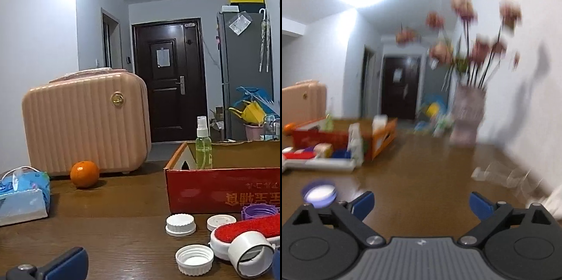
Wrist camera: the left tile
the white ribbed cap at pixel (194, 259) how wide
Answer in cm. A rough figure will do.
Something like 4 centimetres.
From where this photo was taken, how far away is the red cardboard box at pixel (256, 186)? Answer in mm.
Its depth is about 413 millimetres.
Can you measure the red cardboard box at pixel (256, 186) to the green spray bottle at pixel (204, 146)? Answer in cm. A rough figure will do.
~20 centimetres
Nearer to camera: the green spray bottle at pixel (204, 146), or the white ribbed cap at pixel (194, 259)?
The white ribbed cap sits closer.
